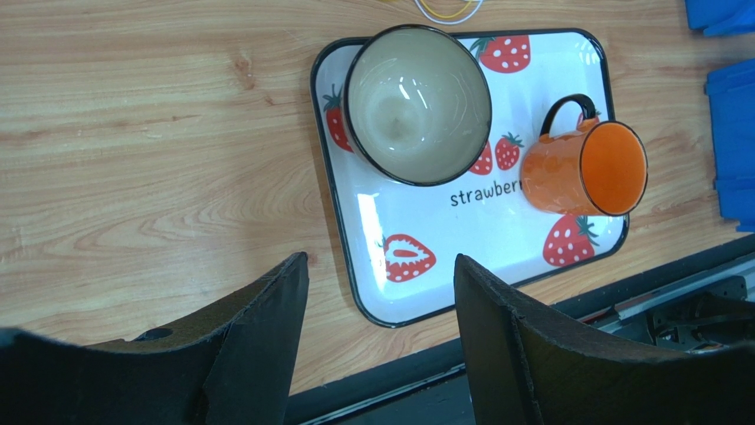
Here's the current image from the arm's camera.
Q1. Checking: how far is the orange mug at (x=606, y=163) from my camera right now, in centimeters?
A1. ~38.4 centimeters.

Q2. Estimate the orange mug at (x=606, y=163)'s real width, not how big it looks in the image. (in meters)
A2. ~0.112 meters.

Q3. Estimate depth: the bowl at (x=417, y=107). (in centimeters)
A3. ~36.1 centimeters.

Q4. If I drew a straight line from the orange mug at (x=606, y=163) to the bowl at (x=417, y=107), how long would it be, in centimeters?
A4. ~20.0 centimeters.

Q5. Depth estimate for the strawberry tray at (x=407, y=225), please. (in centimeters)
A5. ~37.4 centimeters.

